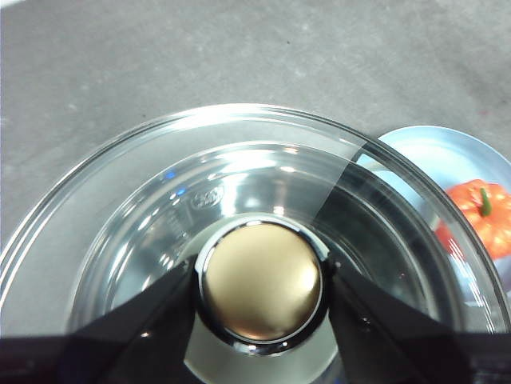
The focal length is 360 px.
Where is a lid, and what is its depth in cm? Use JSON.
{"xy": [162, 196], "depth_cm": 18.6}
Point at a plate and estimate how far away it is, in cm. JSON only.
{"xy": [449, 155], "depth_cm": 44.1}
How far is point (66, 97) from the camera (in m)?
0.464
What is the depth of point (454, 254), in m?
0.172
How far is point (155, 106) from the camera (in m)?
0.462
